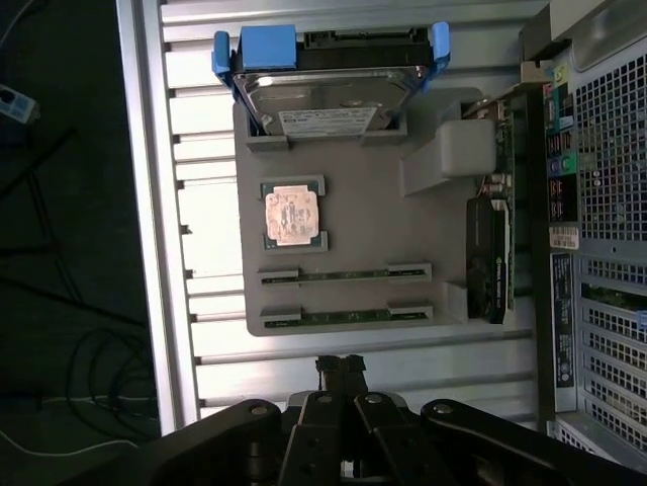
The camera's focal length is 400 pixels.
Of the spot at pixel (628, 305) and the spot at pixel (146, 462), which is a longer way from the camera?
Answer: the spot at pixel (628, 305)
Find the depth of the spot at pixel (60, 255).
Answer: 114 centimeters
Would you say the spot at pixel (79, 65) sits under 50 centimeters away from the camera?
Answer: no
The spot at pixel (88, 63) is how far from the spot at pixel (146, 462)?
Answer: 133 centimeters
Estimate, in the real 3D scene, the distance from the spot at pixel (628, 305) to the spot at pixel (457, 304).
Answer: 12 centimeters
Is it the spot at pixel (392, 145) or the spot at pixel (88, 63) that's farther from the camera?
Answer: the spot at pixel (88, 63)
distance camera the spot at pixel (457, 304)
Answer: 33 centimeters
